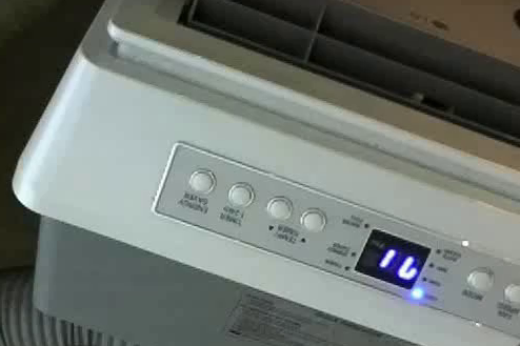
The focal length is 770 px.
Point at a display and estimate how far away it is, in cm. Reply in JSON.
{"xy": [394, 259], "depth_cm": 48.7}
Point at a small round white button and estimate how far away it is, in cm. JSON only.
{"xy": [239, 194], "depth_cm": 47.7}
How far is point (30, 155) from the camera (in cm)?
48.5
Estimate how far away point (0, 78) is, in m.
1.327
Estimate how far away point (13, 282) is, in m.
0.856
